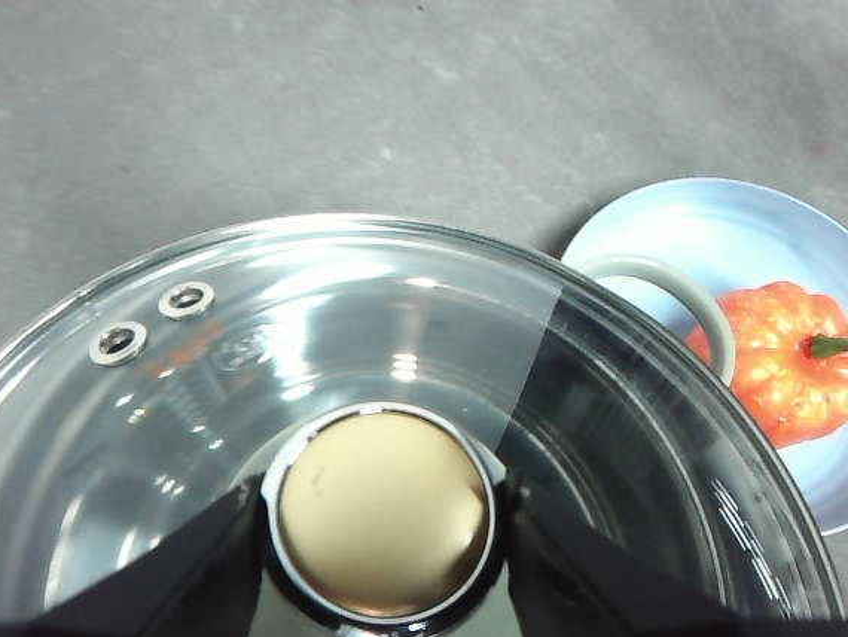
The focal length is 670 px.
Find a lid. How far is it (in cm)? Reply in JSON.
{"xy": [194, 402], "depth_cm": 21.5}
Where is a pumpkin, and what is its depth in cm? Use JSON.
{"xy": [784, 357], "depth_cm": 32.2}
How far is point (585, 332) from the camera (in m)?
0.22
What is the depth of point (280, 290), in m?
0.22
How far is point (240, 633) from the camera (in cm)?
11.8
